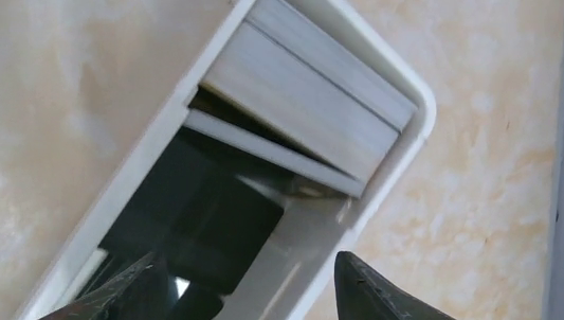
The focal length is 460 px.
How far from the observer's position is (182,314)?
223mm

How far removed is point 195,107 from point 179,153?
0.024 m

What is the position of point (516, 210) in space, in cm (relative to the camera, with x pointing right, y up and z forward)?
(16.2, -3.5, 31.9)

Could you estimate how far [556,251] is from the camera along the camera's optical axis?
34.0 cm

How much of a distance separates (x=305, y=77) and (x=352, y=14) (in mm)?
30

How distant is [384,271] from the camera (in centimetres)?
28.3

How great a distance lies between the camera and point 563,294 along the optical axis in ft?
1.134

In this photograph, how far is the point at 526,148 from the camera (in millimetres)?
315

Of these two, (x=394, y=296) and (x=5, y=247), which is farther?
(x=5, y=247)

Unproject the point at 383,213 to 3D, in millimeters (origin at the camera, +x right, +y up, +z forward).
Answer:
(61, -32, 277)

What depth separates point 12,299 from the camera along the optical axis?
0.668 ft

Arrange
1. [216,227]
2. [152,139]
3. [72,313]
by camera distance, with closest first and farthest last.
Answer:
[72,313], [152,139], [216,227]

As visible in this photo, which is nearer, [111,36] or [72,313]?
[72,313]

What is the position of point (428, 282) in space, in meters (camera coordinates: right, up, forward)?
(0.096, -0.080, 0.298)

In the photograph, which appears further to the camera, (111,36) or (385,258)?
(385,258)

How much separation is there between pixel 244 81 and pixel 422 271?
0.619 feet

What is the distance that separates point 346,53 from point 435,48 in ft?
0.364

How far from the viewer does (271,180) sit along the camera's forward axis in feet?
0.760

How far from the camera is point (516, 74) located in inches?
11.91

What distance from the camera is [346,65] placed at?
0.621ft

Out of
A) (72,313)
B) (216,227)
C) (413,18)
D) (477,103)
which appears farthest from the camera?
(477,103)

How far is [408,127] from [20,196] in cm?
17.7

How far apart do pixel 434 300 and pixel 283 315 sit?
6.00 inches
